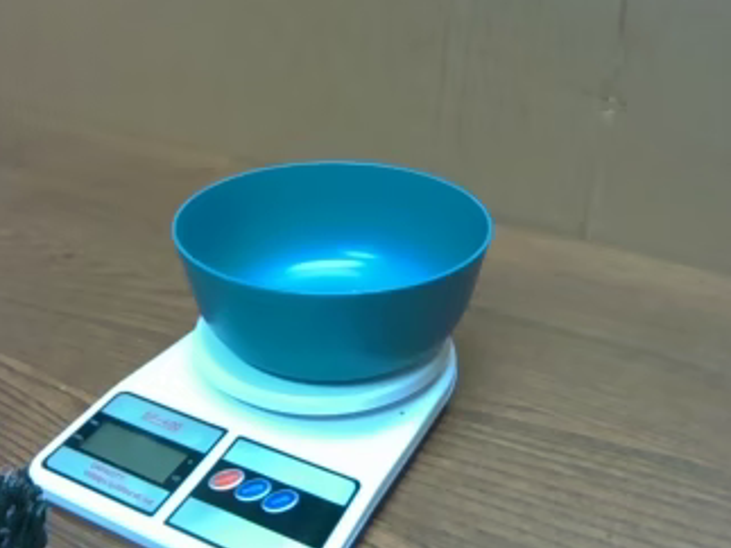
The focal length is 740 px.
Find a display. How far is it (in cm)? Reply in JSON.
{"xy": [121, 444], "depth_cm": 34.6}
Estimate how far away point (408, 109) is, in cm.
67.9
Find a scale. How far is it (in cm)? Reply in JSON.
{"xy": [231, 463], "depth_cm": 33.8}
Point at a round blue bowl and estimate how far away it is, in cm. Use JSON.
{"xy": [331, 247], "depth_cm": 46.9}
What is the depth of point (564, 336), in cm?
49.2
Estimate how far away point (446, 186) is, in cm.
43.7
